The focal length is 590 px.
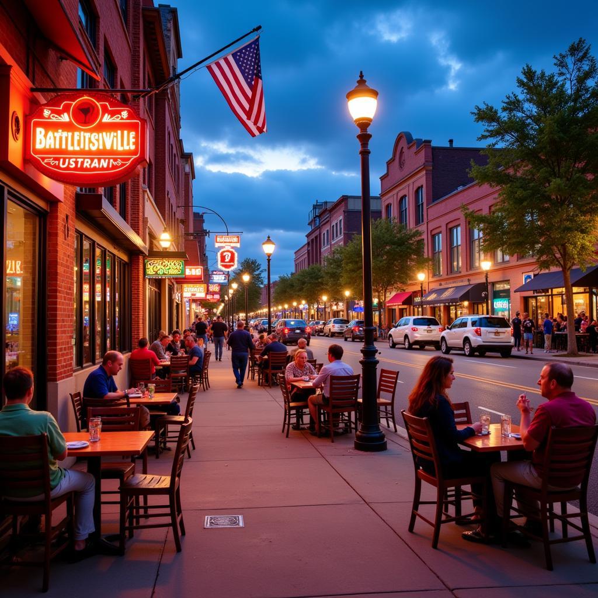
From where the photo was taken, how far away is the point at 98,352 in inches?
465

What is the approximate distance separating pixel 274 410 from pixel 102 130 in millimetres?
7343

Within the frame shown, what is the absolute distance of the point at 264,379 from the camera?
17.2 metres

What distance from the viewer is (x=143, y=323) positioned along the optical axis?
17.6 meters

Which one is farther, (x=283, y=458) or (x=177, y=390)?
(x=177, y=390)

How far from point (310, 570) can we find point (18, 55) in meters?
5.74

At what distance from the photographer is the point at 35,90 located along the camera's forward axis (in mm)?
6219

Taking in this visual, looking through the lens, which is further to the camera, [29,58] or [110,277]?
[110,277]

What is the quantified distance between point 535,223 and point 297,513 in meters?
21.7

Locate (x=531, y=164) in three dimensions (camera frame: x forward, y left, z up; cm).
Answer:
(2516, -989, 574)

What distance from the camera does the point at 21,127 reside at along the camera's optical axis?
585cm

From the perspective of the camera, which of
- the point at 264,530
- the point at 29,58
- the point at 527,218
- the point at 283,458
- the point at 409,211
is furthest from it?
the point at 409,211

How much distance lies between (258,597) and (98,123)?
4.79 m

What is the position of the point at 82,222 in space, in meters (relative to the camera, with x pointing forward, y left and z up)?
(9.74, 3.58, 1.26)

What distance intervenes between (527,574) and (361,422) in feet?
14.4

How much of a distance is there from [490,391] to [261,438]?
7.56 m

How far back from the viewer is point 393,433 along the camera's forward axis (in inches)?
380

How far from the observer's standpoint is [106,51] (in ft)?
42.0

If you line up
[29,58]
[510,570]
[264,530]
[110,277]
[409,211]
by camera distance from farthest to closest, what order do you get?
1. [409,211]
2. [110,277]
3. [29,58]
4. [264,530]
5. [510,570]

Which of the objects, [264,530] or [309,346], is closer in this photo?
[264,530]

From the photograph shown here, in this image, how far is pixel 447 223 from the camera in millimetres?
46375

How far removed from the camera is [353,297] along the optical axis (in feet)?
177

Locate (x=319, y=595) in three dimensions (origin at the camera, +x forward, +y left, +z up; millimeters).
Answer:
(3850, -135, -1937)
